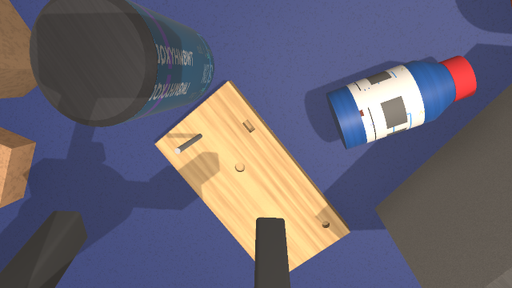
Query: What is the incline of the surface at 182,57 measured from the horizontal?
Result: 90°.
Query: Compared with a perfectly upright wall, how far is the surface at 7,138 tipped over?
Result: 0°.
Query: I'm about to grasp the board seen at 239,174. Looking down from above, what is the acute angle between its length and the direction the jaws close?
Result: 49°.
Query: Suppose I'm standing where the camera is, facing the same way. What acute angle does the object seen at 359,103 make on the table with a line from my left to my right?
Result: 21°.
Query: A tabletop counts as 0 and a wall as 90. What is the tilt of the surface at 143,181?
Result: 0°.
